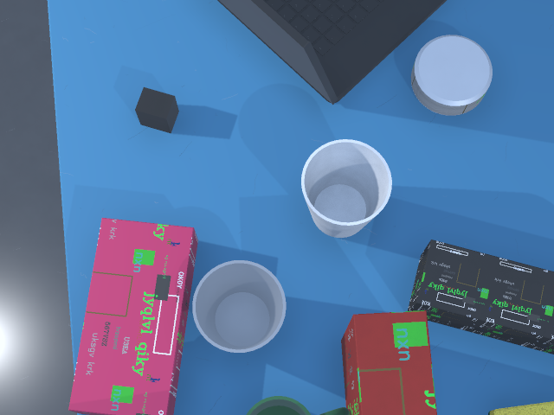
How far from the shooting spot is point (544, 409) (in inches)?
34.56

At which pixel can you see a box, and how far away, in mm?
(135, 319), 877 mm

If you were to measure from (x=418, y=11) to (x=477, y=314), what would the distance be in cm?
36.2

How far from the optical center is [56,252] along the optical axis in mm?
1795

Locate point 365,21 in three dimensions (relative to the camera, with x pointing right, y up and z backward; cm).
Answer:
(10.0, 21.1, -101.5)

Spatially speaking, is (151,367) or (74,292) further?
(74,292)

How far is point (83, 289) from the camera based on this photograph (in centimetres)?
94.0

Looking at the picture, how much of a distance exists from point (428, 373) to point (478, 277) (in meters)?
0.15

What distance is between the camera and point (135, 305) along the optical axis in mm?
881

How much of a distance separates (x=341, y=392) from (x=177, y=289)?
19.7 centimetres

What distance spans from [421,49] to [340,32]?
0.10 meters

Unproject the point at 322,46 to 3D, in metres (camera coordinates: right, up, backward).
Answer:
(0.051, 0.181, -1.005)

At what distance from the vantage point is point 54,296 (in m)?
1.77

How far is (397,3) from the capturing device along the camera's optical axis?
1.02 metres

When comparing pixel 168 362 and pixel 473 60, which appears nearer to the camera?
pixel 168 362

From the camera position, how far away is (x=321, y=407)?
0.91 metres

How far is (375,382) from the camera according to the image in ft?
2.48

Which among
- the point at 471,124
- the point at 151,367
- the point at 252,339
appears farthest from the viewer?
the point at 471,124
